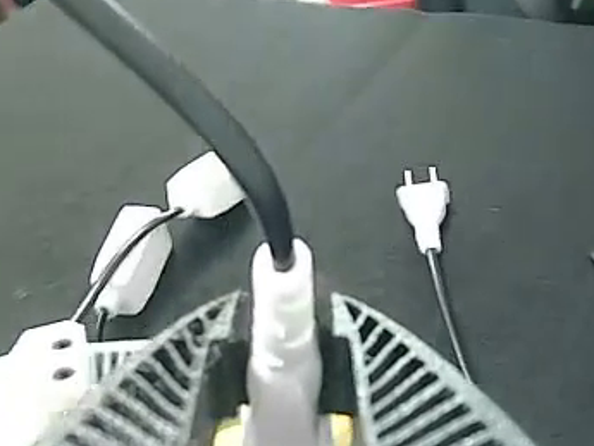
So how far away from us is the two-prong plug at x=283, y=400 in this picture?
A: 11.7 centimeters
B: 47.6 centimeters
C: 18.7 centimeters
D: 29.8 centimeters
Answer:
A
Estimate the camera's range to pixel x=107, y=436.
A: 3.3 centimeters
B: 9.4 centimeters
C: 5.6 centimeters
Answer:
B
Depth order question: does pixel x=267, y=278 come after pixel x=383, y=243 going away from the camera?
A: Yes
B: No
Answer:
B
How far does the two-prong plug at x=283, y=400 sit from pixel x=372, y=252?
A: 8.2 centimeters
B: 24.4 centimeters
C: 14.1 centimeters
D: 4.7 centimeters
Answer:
B
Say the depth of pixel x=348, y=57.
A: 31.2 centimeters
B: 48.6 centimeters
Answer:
B
